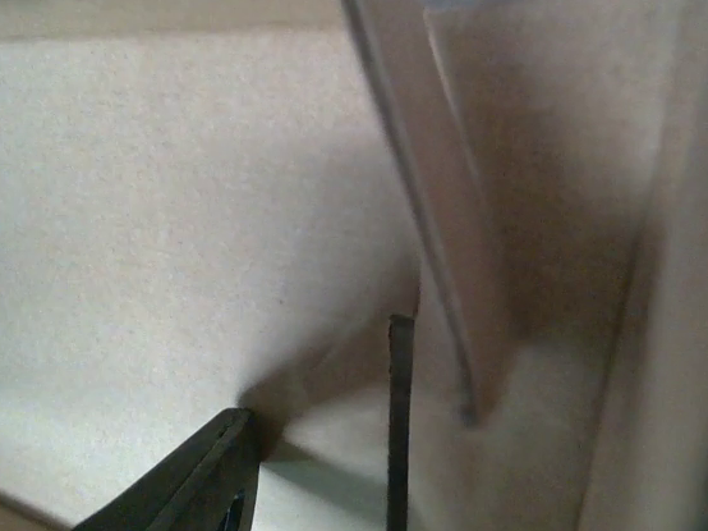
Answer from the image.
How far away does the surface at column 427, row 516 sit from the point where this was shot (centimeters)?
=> About 9.9 cm.
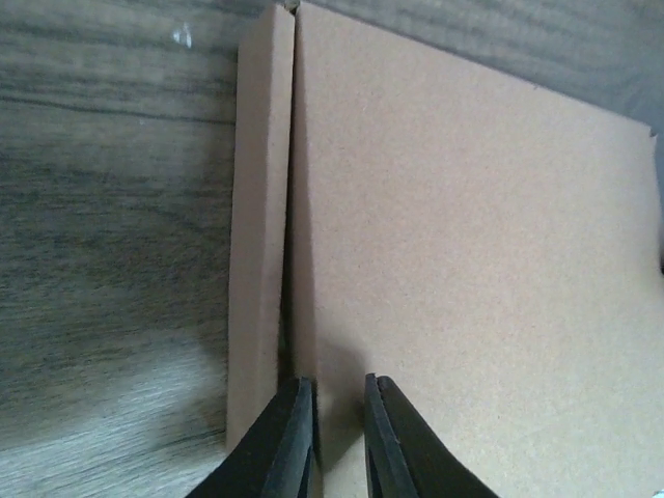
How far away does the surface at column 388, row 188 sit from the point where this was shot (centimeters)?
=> About 11.2 cm.
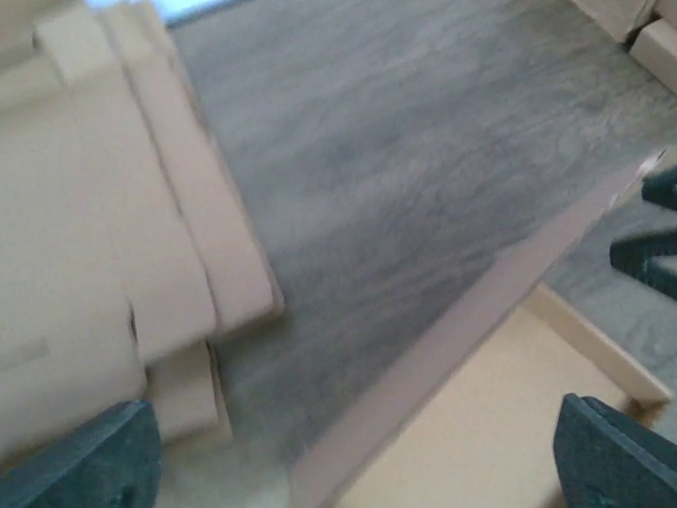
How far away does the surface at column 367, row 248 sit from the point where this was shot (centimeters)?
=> About 39.6 cm.
